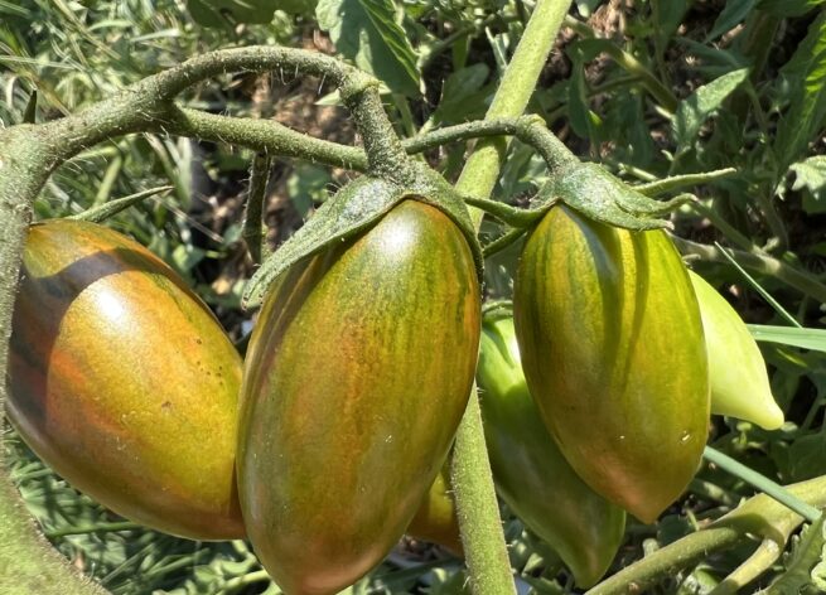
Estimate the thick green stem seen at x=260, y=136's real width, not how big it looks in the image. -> about 0.5 cm
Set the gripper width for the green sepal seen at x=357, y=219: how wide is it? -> about 0.7 cm
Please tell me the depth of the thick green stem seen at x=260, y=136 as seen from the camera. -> about 24.9 cm
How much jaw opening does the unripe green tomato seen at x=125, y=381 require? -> about 3.4 cm
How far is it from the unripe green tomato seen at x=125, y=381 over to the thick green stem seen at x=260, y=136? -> about 4.4 cm
